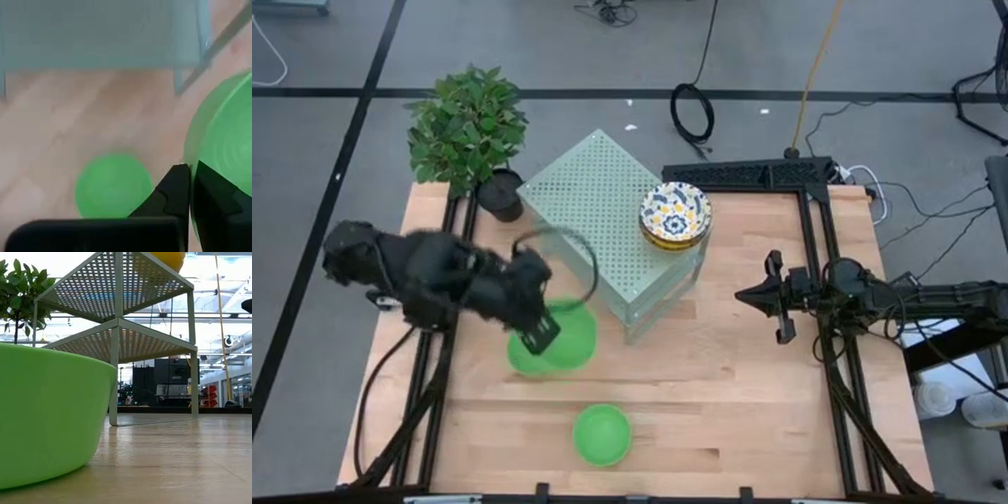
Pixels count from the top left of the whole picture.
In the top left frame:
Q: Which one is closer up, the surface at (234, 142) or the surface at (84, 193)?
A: The surface at (234, 142) is closer to the camera.
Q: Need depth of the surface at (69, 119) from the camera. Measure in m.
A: It's 0.404 m away.
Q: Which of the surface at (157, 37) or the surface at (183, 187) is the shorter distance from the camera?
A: The surface at (183, 187) is nearer.
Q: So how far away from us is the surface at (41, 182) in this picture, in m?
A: It's roughly 0.398 m from the lens.
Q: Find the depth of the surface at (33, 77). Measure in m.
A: Estimated at 0.407 m.
